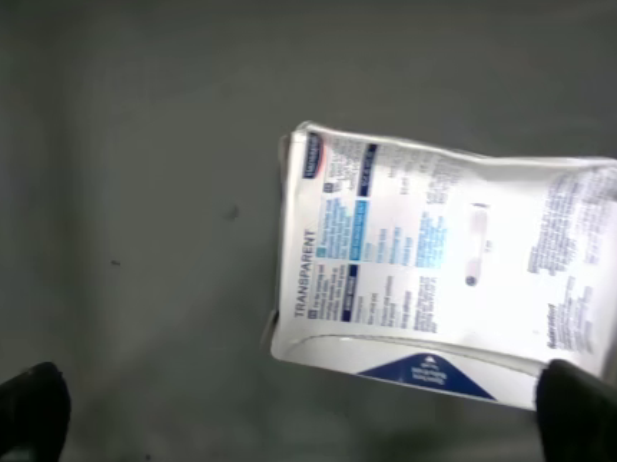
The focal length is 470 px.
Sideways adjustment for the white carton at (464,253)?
Right 57 mm
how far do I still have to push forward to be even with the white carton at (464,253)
About 72 mm
